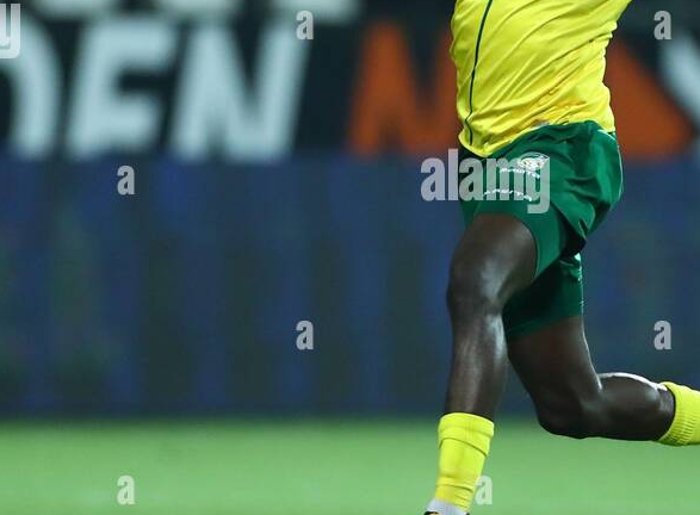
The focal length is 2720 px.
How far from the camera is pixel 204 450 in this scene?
15247mm

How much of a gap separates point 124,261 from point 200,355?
0.75m

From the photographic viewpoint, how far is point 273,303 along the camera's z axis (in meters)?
16.8

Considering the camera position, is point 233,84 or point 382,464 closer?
point 382,464

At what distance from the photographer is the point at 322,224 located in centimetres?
1686

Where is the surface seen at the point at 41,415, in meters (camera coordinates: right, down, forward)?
(-1.87, 0.96, 16.67)

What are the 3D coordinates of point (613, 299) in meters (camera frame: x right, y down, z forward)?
(1.65, 0.26, 16.96)

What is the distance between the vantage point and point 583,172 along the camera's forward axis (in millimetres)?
8091

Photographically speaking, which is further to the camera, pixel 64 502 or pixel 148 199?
pixel 148 199

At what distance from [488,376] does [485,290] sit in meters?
0.25

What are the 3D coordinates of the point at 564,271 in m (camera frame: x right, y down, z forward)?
(0.66, 0.04, 8.37)

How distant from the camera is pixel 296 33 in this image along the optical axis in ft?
55.8

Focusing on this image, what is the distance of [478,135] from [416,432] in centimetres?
836

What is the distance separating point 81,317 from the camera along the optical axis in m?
16.6

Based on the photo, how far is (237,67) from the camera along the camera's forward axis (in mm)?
17047

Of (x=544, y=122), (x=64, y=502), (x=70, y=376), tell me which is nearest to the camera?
(x=544, y=122)

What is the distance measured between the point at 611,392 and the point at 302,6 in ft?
33.9

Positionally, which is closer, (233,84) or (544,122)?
(544,122)

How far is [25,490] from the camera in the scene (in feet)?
42.4

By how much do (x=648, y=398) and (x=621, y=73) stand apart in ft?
28.1

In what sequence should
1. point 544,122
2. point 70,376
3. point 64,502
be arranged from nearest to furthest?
1. point 544,122
2. point 64,502
3. point 70,376

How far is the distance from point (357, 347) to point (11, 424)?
2168 millimetres

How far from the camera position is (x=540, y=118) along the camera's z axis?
8135mm
